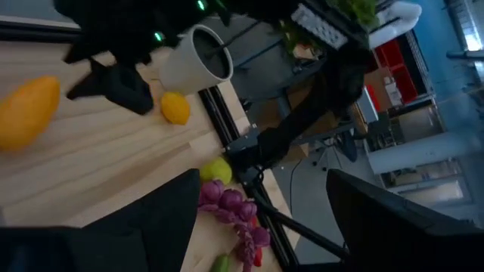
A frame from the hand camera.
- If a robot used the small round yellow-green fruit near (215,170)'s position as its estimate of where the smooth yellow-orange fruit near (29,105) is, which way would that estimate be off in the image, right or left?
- right
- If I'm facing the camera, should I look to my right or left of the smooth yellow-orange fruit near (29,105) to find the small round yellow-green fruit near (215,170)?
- left
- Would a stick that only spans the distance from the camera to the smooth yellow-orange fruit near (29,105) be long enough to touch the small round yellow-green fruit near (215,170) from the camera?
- no
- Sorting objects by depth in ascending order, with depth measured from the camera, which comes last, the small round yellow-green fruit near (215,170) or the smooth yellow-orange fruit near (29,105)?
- the small round yellow-green fruit
